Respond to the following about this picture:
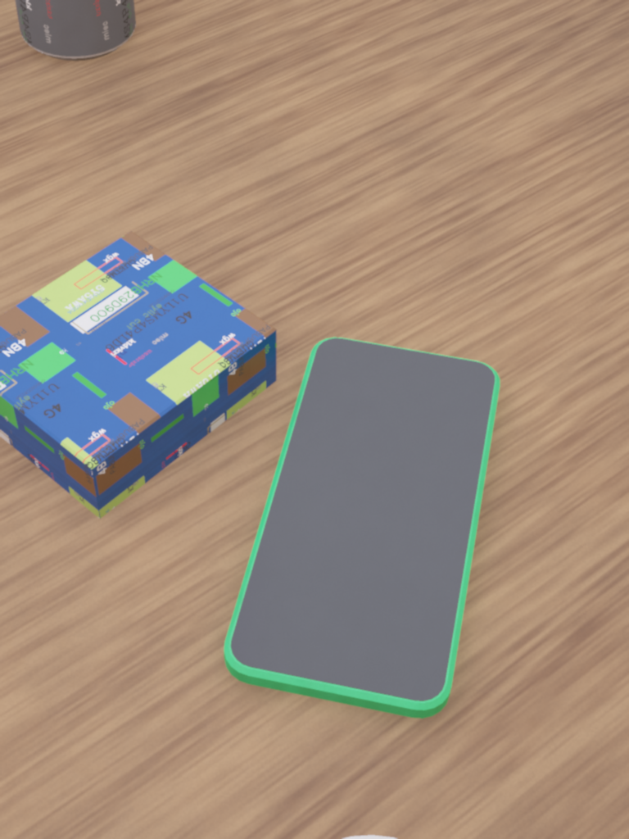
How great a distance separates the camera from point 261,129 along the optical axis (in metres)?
0.555

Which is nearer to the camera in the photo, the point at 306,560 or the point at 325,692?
the point at 325,692

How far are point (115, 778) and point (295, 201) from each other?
25.5 centimetres

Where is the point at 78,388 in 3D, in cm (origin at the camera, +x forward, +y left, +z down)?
(41.8, 7.7, -1.0)

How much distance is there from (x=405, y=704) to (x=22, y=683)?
4.43 inches

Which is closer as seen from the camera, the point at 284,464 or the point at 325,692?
the point at 325,692

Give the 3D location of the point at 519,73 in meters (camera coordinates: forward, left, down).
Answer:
(0.587, -0.094, -0.158)

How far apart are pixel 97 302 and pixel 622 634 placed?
0.676 feet

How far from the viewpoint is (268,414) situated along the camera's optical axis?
450 mm

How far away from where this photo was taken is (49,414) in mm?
411

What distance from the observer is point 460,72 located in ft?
1.924

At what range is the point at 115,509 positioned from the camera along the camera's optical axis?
1.383 ft

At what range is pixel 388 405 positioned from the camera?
44.3cm

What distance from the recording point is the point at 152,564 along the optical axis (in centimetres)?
40.8

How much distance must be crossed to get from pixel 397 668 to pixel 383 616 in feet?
0.059

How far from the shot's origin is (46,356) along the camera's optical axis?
1.402 ft
